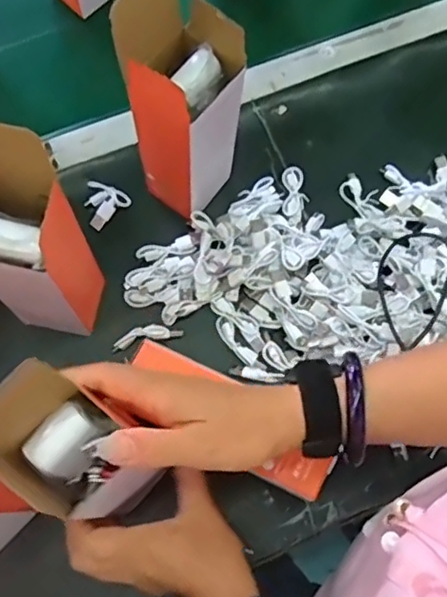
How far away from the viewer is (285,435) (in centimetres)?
34.8

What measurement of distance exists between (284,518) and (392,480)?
3.85 inches

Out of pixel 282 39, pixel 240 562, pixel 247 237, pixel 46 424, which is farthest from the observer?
pixel 282 39

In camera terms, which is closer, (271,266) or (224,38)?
(224,38)

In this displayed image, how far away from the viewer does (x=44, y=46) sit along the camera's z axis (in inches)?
25.42

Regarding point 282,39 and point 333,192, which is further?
point 282,39

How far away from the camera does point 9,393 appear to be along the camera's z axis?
365mm

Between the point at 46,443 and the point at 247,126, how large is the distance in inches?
15.65

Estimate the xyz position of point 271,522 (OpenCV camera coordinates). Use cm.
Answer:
(4.1, 19.2, 50.3)

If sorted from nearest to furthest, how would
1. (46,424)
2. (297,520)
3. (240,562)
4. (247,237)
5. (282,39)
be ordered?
(46,424)
(240,562)
(297,520)
(247,237)
(282,39)

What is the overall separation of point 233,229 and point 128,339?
0.463ft

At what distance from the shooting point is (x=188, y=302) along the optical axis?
0.54m

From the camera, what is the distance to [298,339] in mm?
533

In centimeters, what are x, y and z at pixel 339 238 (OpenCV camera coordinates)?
(10.6, -5.5, 55.3)

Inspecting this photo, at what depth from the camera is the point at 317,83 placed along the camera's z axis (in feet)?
2.06

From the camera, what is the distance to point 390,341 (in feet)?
1.69

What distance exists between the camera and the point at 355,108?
2.020 ft

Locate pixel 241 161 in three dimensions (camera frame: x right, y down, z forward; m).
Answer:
(0.018, -0.137, 0.605)

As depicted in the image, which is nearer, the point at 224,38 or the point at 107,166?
the point at 224,38

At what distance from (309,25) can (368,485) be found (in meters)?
0.51

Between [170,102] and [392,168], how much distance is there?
0.27 meters

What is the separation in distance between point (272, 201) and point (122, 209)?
0.14 meters

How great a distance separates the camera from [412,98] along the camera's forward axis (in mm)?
624
